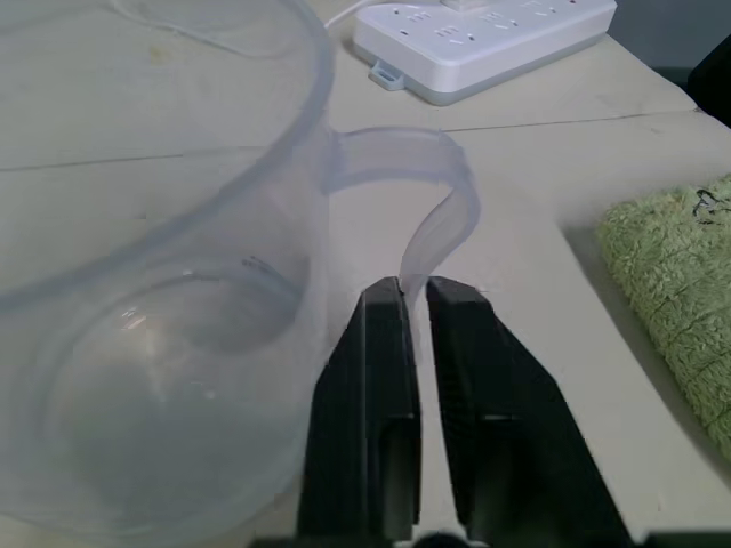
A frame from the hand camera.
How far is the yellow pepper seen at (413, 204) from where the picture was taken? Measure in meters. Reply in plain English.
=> I'd need a view that shows the yellow pepper, and this one doesn't.
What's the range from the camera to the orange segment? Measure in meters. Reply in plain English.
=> No orange segment in view, so I can't say.
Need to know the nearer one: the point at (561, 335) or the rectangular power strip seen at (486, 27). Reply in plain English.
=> Looking at the point at (561, 335) and the rectangular power strip seen at (486, 27), what sits nearer the lens is the point at (561, 335).
